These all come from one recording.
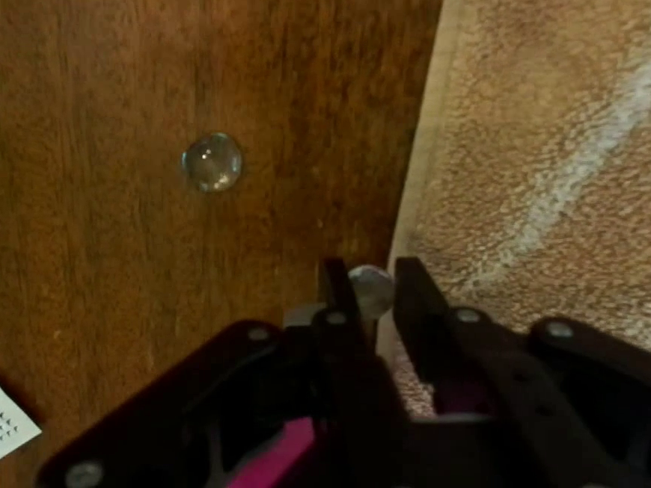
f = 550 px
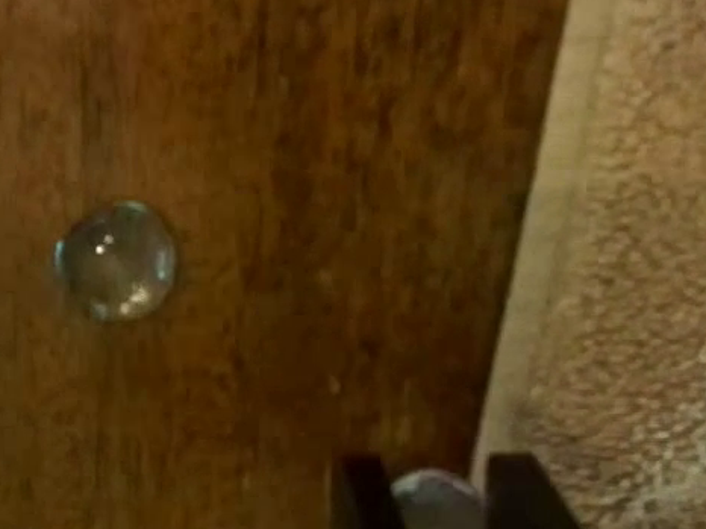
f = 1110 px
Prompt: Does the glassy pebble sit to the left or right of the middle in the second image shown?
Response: left

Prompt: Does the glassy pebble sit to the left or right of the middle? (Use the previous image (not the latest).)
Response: left

